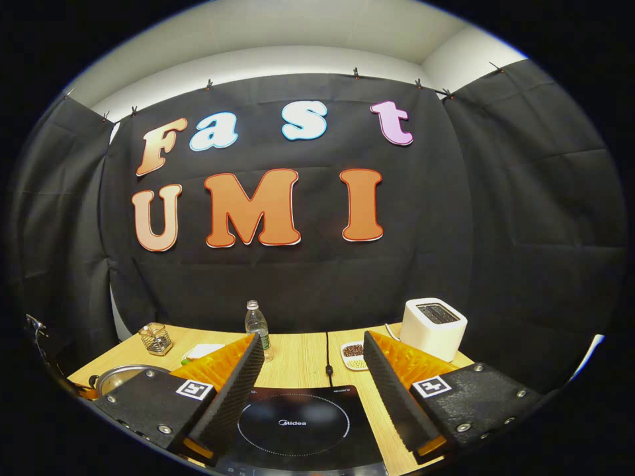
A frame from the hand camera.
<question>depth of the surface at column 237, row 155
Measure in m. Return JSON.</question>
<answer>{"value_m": 0.71}</answer>
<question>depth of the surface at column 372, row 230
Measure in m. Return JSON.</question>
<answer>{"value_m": 0.73}</answer>
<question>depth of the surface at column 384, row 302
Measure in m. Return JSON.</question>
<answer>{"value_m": 0.73}</answer>
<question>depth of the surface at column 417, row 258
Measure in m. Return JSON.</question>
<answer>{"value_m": 0.74}</answer>
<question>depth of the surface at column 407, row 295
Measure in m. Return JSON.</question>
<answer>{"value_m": 0.74}</answer>
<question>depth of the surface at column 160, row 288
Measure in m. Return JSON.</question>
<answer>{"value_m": 0.69}</answer>
